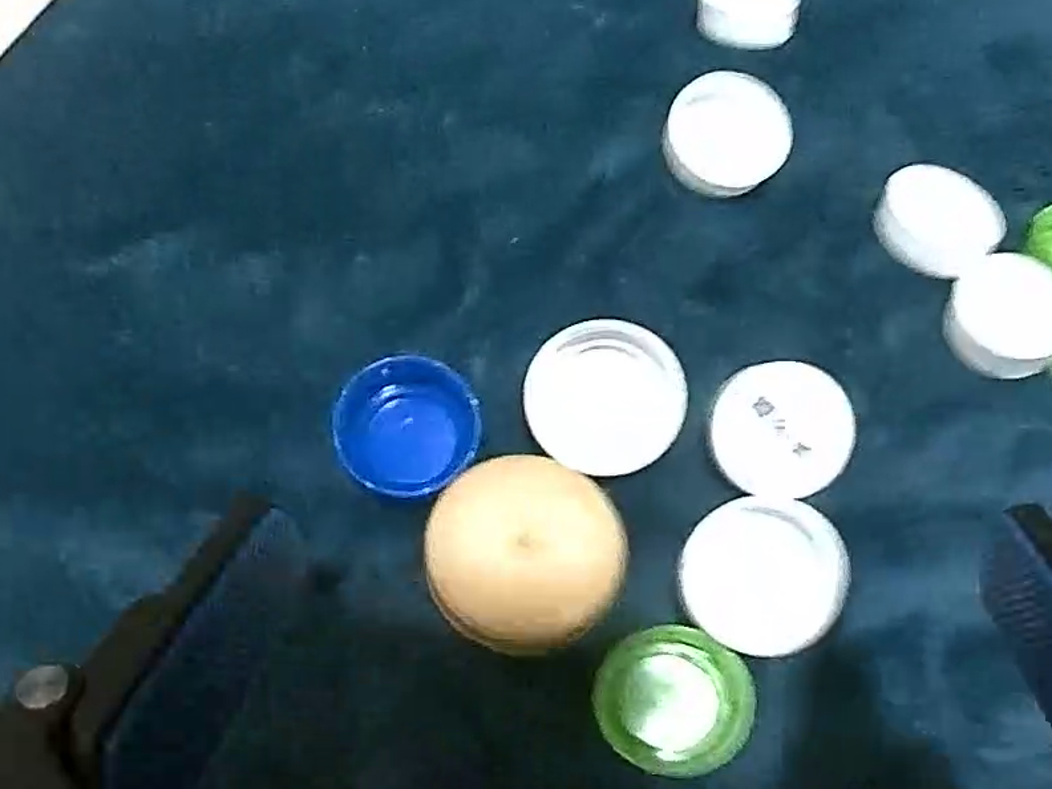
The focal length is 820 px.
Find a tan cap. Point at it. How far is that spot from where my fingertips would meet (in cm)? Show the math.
Where the fingertips would meet: at (647, 494), depth ≈ 13.1 cm
Tan cap: at (527, 570), depth ≈ 14.2 cm
Forward = object depth - fingertip depth = 14.2 - 13.1 = 1.1 cm
Right of the fingertips ≈ -2.2 cm
Down from the fingertips ≈ 1.8 cm
Total distance = √(forward² + right² + down²) = √(1.1² + (-2.2)² + 1.8²) = 3.0 cm
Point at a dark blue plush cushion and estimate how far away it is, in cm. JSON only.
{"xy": [454, 59], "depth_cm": 22.5}
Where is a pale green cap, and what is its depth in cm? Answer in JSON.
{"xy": [674, 699], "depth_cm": 14.2}
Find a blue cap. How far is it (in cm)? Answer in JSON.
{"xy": [404, 427], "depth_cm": 16.3}
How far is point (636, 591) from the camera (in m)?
0.158
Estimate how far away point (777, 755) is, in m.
0.145
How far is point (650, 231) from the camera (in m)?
0.197
